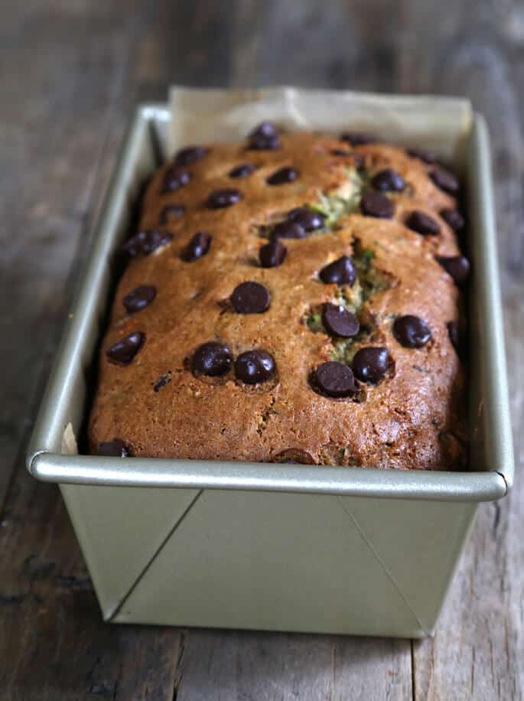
Work out how far the chocolate chip bread is from the camera's viewpoint. 40.1 centimetres.
Planning a pinch grasp on the chocolate chip bread: how wide is it? 11.5 centimetres.
How much is the width of the loaf pan at 271,507? 13.2 centimetres.
Using depth, how far is the chocolate chip bread at 291,309 from the parchment paper at 322,115? 11.5 centimetres.
What's the depth to the chocolate chip at 145,242? 43.3 centimetres.
